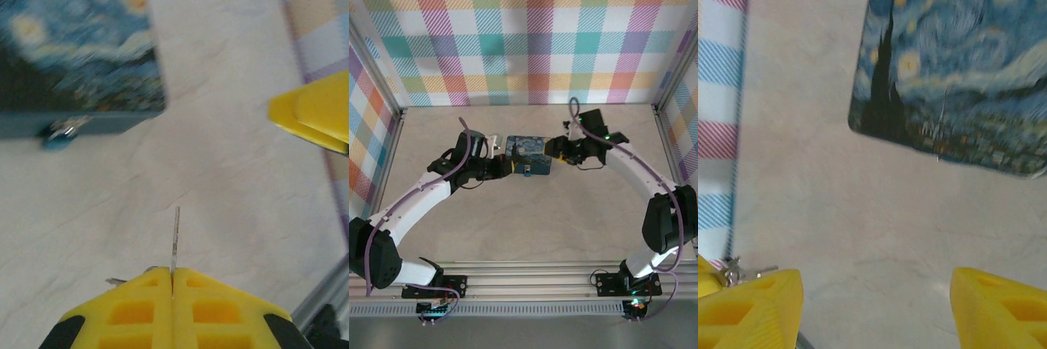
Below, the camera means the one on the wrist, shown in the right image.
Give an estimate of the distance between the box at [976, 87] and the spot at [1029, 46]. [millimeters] Approx. 35 mm.
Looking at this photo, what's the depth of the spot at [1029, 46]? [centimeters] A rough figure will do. Approx. 16 cm.
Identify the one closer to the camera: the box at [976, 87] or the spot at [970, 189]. The box at [976, 87].
